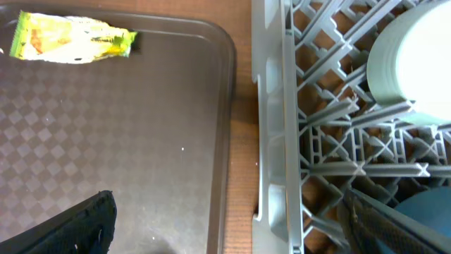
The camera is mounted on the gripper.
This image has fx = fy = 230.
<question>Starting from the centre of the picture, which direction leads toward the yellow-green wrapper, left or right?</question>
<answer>left</answer>
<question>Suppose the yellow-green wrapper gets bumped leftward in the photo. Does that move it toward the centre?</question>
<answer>no</answer>
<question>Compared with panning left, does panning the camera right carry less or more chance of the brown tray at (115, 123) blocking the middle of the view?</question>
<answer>less</answer>
